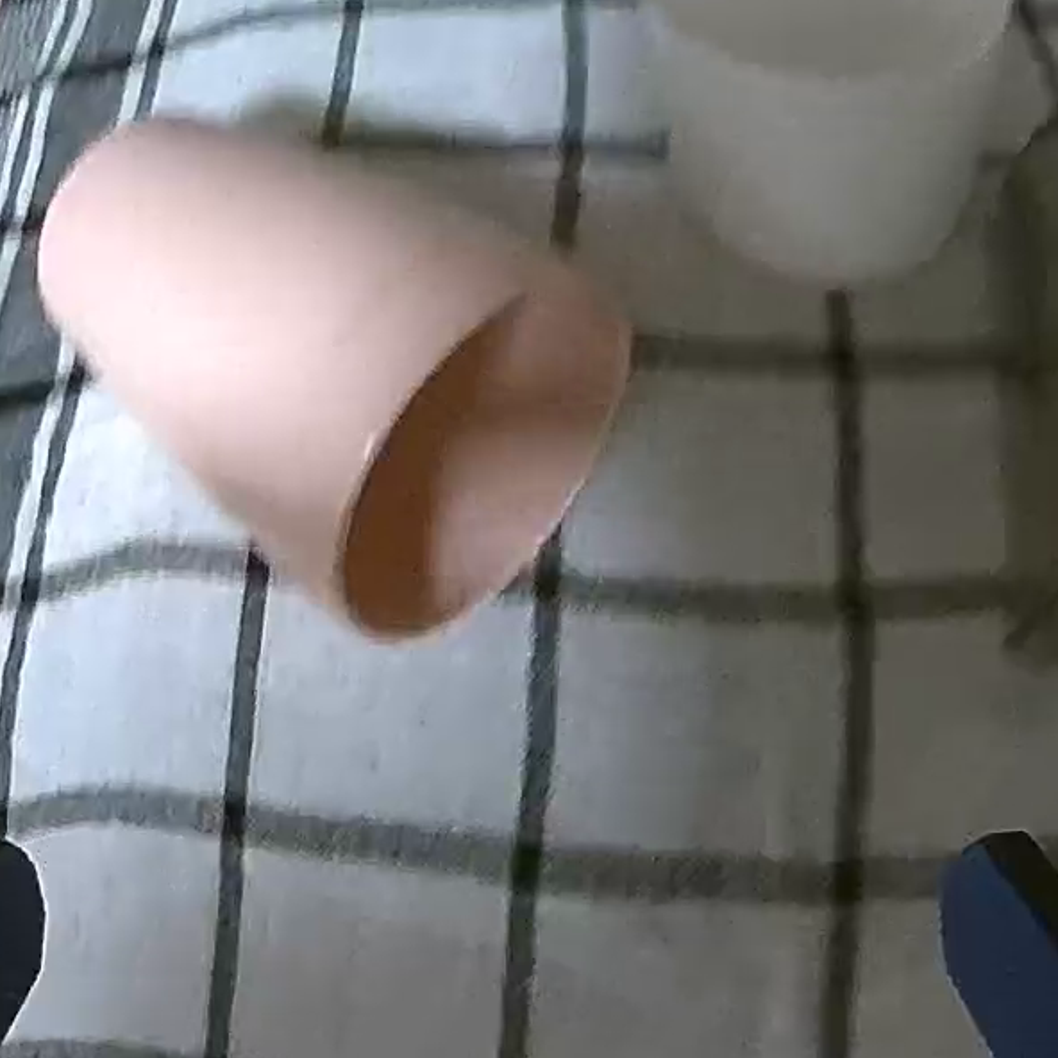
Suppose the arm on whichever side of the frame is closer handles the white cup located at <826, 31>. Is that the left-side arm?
No
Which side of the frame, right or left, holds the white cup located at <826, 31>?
Right
